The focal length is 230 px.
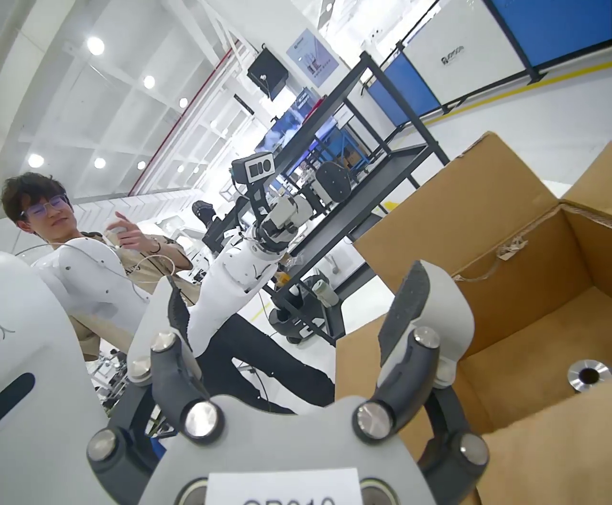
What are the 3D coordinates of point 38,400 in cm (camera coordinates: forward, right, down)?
(23.1, -27.2, 14.7)

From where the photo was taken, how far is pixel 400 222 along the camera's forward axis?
0.35 metres

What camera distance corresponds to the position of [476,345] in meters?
0.35

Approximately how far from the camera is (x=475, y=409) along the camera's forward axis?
29.1 cm

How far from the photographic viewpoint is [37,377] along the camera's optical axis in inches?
9.39

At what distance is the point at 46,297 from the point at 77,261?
0.14 metres

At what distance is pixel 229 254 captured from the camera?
434mm

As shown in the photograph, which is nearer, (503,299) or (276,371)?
(503,299)

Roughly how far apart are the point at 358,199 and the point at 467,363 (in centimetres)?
66.8

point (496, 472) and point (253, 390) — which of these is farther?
point (253, 390)

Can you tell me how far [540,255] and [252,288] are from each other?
0.45m

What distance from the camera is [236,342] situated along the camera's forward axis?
0.92 m

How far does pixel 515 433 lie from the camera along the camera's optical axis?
0.15m

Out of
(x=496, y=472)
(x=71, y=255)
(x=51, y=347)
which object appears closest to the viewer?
(x=496, y=472)

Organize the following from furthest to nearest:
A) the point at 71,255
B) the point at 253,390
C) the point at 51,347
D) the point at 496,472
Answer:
the point at 253,390
the point at 71,255
the point at 51,347
the point at 496,472

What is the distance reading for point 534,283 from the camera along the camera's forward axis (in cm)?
29.7

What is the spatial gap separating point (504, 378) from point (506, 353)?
0.04 metres

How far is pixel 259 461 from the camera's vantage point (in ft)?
0.17

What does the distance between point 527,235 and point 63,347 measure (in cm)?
60.5

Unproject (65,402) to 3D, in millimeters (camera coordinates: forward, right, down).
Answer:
(258, -266, 164)

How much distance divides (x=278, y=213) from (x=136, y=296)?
36.2 cm

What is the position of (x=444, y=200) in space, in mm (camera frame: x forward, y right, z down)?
(315, 213, -83)

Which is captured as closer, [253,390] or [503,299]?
[503,299]
